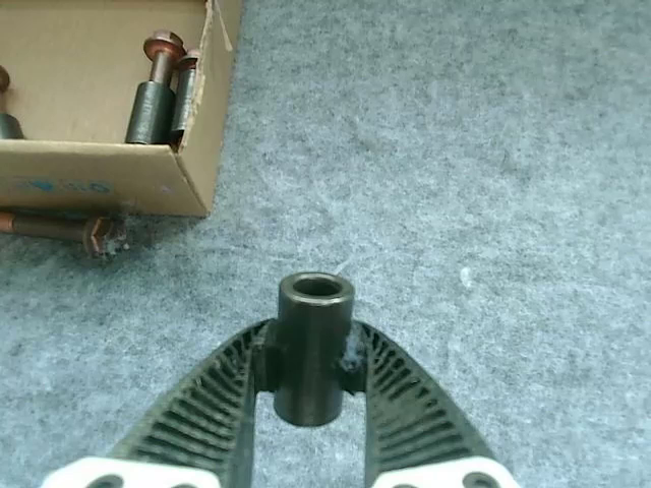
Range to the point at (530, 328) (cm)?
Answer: Approximately 19.3 centimeters.
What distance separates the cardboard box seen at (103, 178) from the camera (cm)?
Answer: Depth: 18.0 centimeters.
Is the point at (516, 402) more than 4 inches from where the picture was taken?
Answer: Yep
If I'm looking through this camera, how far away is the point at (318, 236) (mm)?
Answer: Close to 208 millimeters.
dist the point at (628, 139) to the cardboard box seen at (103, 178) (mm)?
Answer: I'd say 243 millimeters.
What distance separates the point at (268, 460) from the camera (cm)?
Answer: 17.4 centimeters from the camera.
